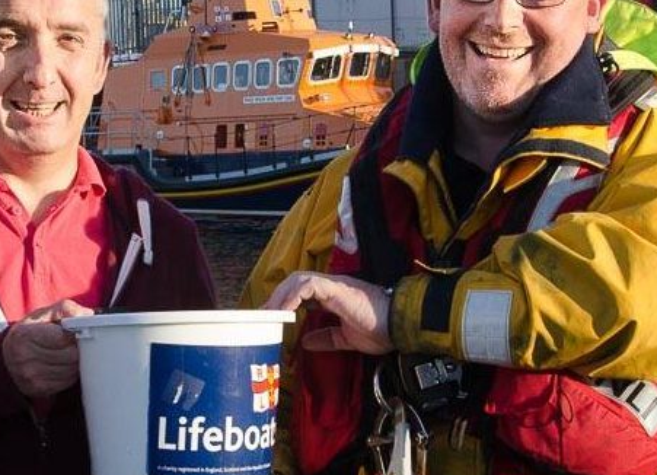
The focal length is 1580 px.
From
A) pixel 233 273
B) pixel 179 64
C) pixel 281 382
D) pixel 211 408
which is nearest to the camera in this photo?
pixel 211 408

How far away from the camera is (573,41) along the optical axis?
2.68 meters

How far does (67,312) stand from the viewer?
2.52 m

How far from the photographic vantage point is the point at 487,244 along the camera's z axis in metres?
2.67

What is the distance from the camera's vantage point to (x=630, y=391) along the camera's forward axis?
2.54m

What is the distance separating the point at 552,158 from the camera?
2580mm

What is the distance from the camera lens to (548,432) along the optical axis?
8.07ft

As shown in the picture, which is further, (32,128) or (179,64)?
(179,64)

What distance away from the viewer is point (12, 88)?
2.68 meters

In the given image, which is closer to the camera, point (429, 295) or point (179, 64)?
point (429, 295)

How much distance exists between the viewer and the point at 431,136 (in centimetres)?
279

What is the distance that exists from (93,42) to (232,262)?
20.9m

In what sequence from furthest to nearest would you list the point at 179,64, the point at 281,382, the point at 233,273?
1. the point at 179,64
2. the point at 233,273
3. the point at 281,382

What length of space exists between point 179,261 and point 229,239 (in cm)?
2284

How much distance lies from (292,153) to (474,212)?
77.1 ft

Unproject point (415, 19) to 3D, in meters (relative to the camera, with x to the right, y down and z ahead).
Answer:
(2.33, -5.84, 42.01)

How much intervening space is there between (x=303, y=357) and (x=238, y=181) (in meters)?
23.5

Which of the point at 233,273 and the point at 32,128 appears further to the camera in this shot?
the point at 233,273

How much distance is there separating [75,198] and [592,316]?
3.17 ft

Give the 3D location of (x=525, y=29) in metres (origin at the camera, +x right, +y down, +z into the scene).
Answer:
(0.33, -0.35, 2.66)

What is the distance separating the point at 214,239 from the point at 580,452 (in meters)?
23.5

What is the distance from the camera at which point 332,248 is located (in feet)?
9.52

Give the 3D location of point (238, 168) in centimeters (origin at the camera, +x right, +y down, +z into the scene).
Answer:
(-151, -117, 2671)
